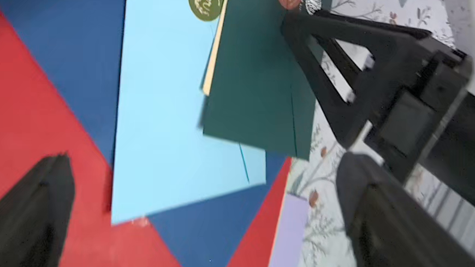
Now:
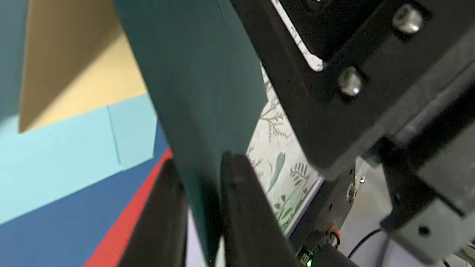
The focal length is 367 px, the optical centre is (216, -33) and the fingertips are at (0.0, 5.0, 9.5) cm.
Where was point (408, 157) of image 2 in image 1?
[377, 129]
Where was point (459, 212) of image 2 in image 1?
[404, 155]
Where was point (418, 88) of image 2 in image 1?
[374, 93]
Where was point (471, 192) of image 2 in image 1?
[405, 143]
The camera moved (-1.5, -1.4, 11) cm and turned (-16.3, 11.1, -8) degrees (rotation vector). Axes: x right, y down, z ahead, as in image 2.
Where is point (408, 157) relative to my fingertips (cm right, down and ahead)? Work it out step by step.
Same point in image 1: (377, 129)
Lens distortion: small
Without the rotation = (377, 129) rotated by (16.3, -11.1, 8) degrees = (275, 23)
Disparity in y = 23 - 157 = -134 px
Pixels from centre = 23 - (-33) = 56 px
Depth = (focal length · move down - pixels from centre · move ahead) / disparity = (367 · (-1.4) - 56 · 11) / (-134) = (-513.8 - 616) / (-134) = -1129.8 / (-134) = 8.4 cm
Right of the camera ≈ 4.4 cm
Down from the camera ≈ 4.1 cm
Offset = (right, down, depth) - fingertips = (4.4, 4.1, 8.4) - (0.0, 5.0, 9.5) = (4.4, -0.9, -1.1) cm
Between the fingers? maybe
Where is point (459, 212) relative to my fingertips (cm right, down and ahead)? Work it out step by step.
Same point in image 1: (404, 155)
Lens distortion: small
Without the rotation = (404, 155) rotated by (16.3, -11.1, 8) degrees = (292, 45)
Disparity in x = 292 - 459 = -167 px
Pixels from centre = 292 - 216 = 76 px
Depth = (focal length · move right - pixels from centre · move ahead) / disparity = (367 · (-1.5) - 76 · 11) / (-167) = (-550.5 - 836) / (-167) = -1386.5 / (-167) = 8.3 cm
Right of the camera ≈ 5.6 cm
Down from the camera ≈ 5.2 cm
Offset = (right, down, depth) - fingertips = (5.6, 5.2, 8.3) - (0.0, 5.0, 9.5) = (5.6, 0.2, -1.2) cm
Between the fingers? no
